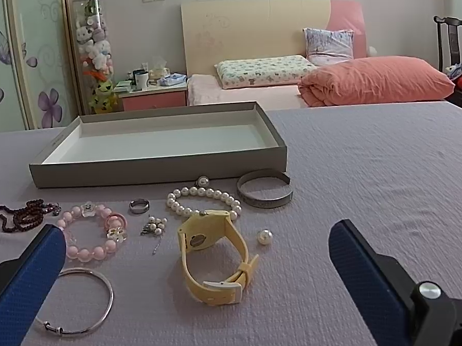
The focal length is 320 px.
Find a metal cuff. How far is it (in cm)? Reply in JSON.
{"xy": [251, 200], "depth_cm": 31.6}
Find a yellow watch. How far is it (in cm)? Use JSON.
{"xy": [202, 230], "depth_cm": 25.2}
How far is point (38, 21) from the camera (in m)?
1.735
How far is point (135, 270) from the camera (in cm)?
24.2
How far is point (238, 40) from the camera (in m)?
2.287
